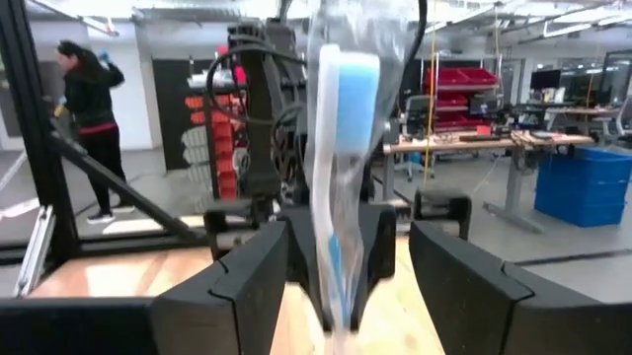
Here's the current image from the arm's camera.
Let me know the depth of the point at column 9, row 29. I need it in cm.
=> 49.7 cm.
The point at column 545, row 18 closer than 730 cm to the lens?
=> Yes.
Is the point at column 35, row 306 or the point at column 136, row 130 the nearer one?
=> The point at column 35, row 306.
